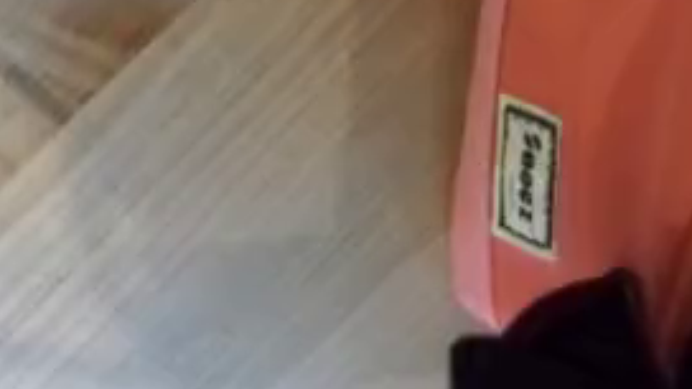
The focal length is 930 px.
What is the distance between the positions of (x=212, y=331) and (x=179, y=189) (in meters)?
0.042

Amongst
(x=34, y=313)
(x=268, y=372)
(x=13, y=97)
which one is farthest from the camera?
(x=268, y=372)

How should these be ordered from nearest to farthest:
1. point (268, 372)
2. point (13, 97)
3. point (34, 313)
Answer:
point (13, 97)
point (34, 313)
point (268, 372)

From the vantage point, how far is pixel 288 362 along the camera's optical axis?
0.867 ft

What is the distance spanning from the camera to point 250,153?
23.9 cm

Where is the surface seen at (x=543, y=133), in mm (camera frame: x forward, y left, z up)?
(203, -44, 13)

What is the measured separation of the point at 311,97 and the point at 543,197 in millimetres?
67

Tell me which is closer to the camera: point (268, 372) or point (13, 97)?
point (13, 97)

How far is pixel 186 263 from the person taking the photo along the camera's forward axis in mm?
246

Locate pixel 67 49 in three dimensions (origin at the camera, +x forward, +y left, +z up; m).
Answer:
(0.220, 0.063, 0.033)

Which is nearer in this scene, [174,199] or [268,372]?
[174,199]

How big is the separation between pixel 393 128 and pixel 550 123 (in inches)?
2.16

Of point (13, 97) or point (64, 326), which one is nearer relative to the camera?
point (13, 97)

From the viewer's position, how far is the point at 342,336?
0.870 feet

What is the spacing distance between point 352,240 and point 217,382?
55 millimetres

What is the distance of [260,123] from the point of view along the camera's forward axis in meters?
0.237

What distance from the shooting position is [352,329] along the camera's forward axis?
26.5 cm

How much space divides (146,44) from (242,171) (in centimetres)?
3.9

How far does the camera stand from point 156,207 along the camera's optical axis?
0.782ft

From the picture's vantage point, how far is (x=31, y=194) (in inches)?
9.07

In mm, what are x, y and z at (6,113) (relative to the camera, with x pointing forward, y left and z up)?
(222, 77, 18)

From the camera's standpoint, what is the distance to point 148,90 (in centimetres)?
22.8

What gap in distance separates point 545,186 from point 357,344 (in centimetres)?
8.8
